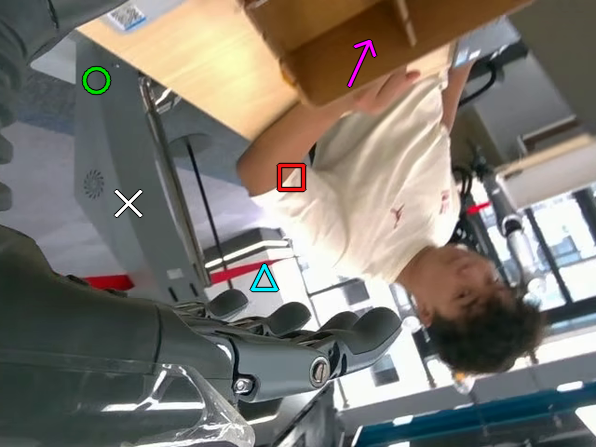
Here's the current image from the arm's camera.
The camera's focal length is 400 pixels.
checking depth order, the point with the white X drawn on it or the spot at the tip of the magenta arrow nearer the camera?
The closer one is the spot at the tip of the magenta arrow.
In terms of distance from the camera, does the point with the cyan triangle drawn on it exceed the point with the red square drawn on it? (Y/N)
Y
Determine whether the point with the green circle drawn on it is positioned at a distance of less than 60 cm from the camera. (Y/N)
N
